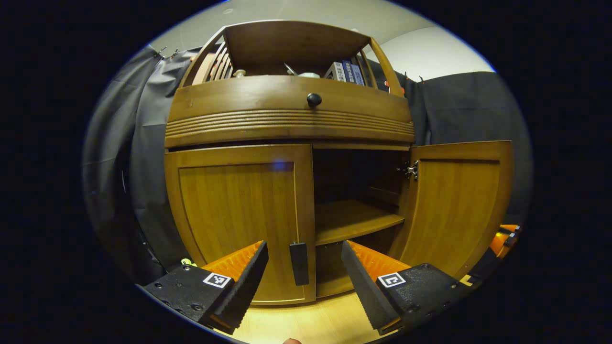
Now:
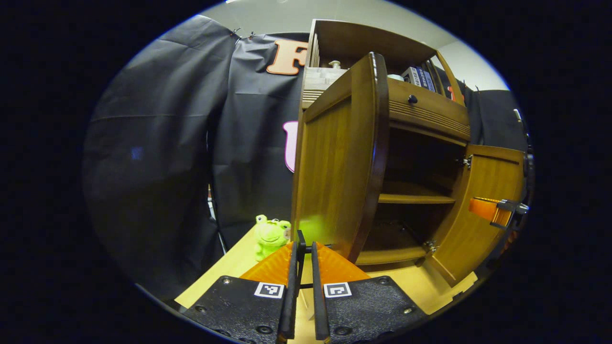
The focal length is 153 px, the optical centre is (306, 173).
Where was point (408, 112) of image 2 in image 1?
[308, 121]
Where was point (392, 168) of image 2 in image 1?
[320, 187]
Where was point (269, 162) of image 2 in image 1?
hidden
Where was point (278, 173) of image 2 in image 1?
hidden
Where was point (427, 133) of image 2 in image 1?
[345, 145]
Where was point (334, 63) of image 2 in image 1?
[239, 73]
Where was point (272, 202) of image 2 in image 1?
hidden
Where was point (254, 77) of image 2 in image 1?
[162, 104]
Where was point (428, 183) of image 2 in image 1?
[368, 198]
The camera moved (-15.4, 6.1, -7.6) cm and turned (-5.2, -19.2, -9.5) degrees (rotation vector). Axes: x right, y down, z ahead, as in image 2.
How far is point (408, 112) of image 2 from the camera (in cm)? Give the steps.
In image 1: (308, 121)
Lens distortion: too large to triangulate
Depth ≈ 28.4 cm
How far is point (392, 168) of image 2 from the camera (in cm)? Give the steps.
In image 1: (320, 187)
Lens distortion: too large to triangulate
Depth ≈ 63.1 cm
